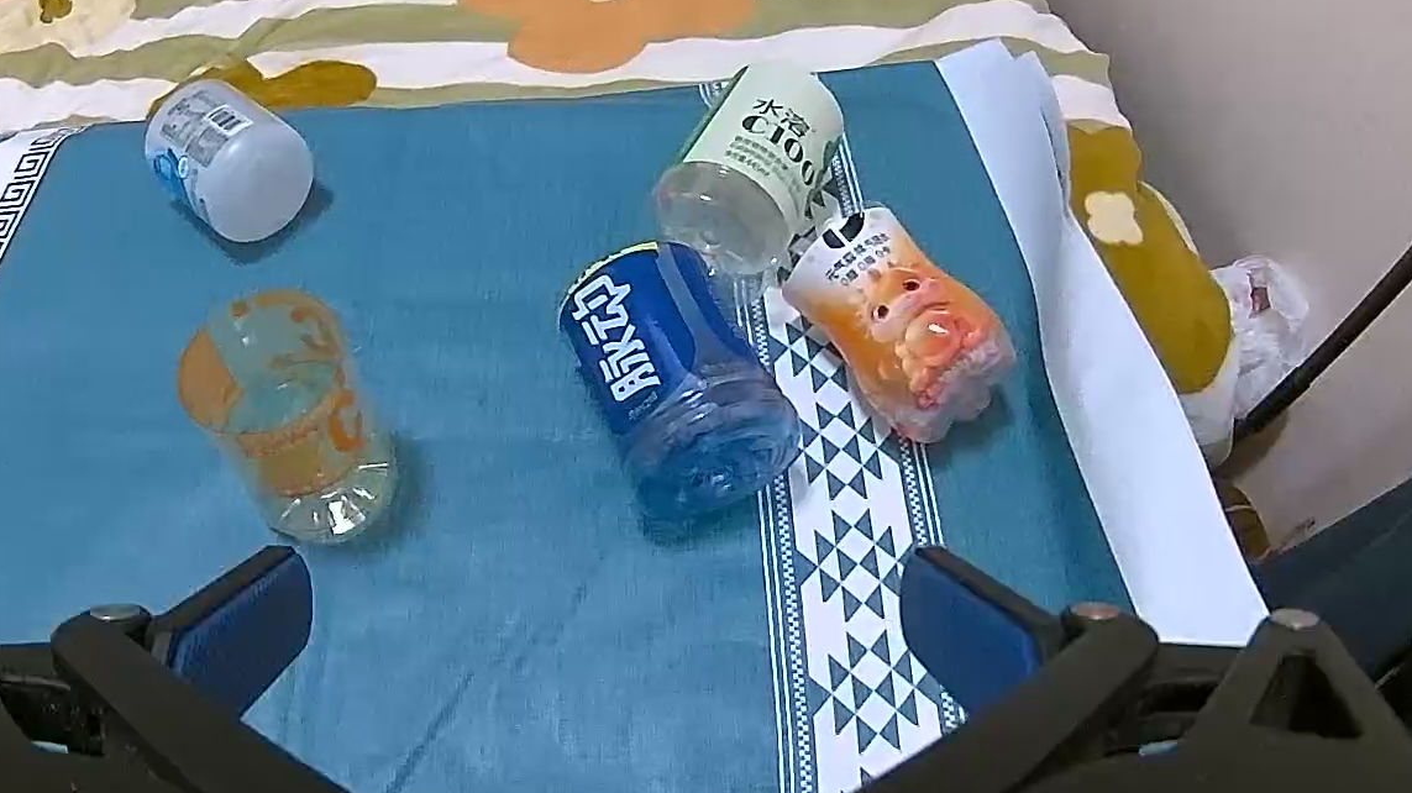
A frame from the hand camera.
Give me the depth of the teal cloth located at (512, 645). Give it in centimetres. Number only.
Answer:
30.8
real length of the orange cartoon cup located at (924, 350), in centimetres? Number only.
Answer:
9.3
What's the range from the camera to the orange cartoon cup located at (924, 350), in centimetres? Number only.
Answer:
31.6
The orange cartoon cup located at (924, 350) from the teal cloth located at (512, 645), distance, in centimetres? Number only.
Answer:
17.9
